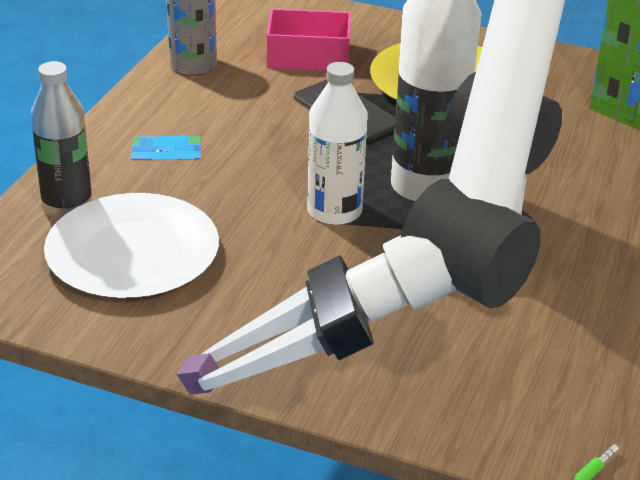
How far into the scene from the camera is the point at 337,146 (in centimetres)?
146.8

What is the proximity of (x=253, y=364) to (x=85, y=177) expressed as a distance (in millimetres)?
466

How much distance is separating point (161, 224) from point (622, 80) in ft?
2.089

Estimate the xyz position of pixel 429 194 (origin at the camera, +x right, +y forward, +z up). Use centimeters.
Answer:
(9.6, 114.1, 4.0)

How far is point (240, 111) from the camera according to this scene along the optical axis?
1.731m

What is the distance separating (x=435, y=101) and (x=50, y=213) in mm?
467

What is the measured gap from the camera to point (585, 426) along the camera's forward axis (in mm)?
1278

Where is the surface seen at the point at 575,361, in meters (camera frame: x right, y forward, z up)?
(0.265, 1.353, -0.126)

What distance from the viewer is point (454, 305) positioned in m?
1.421

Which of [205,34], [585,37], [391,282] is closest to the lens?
[391,282]

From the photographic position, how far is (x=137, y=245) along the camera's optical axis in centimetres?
148.5

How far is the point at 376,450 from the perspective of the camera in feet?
4.083

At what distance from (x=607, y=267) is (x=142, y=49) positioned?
6.302 feet

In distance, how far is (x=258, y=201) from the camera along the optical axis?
61.71 inches

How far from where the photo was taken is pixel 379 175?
1617mm

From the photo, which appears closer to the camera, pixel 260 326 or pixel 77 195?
pixel 260 326

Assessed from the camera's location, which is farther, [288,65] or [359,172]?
[288,65]

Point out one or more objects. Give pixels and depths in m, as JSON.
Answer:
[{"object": "cube", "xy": [196, 372], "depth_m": 1.160}]
